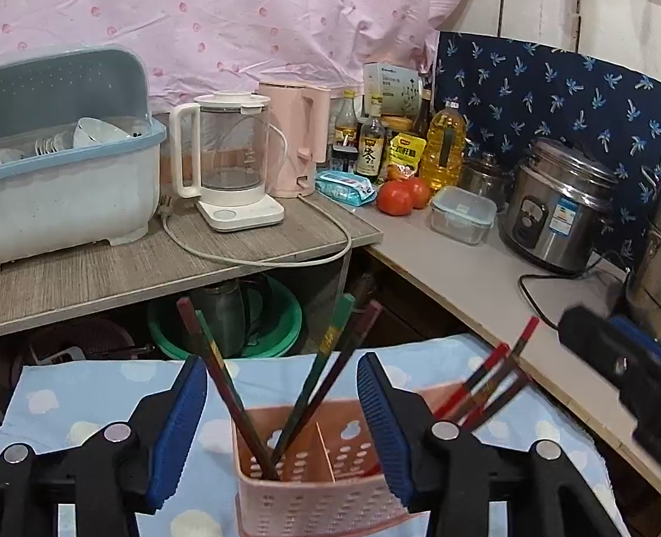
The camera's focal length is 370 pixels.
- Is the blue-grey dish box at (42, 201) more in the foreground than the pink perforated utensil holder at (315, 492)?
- No
